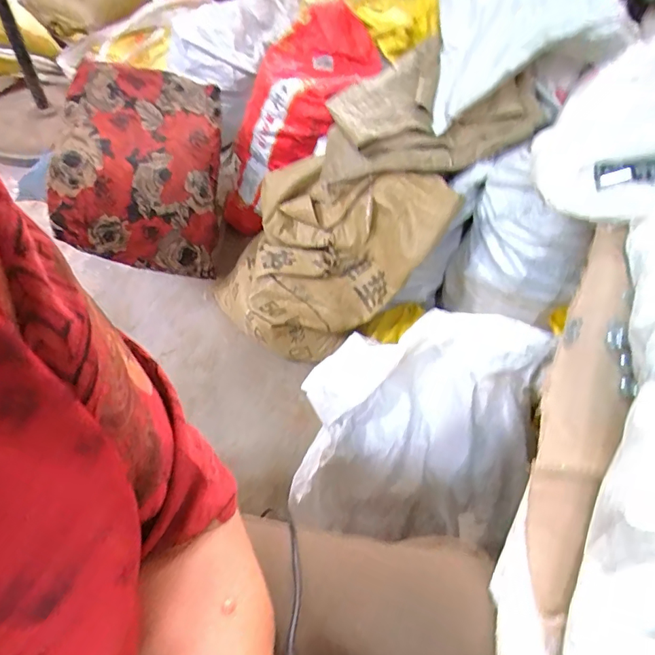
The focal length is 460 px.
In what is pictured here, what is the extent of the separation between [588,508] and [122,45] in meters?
1.91

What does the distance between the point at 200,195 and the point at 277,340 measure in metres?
0.30

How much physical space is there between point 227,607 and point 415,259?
624 mm

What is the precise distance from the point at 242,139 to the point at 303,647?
969 millimetres

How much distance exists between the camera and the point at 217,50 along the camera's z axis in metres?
1.12

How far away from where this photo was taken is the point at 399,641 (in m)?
0.29

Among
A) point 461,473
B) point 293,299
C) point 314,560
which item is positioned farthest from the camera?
point 293,299

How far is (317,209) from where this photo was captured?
0.84 m

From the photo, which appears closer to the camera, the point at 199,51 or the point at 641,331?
the point at 641,331

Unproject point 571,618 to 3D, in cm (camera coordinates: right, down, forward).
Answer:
(13.8, 16.5, 26.2)

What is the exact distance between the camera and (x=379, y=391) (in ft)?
2.02

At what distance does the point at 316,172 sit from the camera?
2.673 ft

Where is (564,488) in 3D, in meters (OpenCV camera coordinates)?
(0.164, 0.111, 0.319)

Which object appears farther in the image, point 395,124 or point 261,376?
point 261,376

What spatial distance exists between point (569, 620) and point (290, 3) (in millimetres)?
1174

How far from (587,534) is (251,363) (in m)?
0.75

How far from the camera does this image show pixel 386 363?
602 millimetres

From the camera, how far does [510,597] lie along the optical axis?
0.29 m

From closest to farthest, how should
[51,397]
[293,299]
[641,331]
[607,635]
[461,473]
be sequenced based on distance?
[51,397], [607,635], [641,331], [461,473], [293,299]

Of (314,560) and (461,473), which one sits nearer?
(314,560)

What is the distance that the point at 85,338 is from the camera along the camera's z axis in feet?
0.63

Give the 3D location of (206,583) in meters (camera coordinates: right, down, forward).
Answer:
(-0.071, 0.150, 0.270)

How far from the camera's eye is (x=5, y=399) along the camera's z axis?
164mm
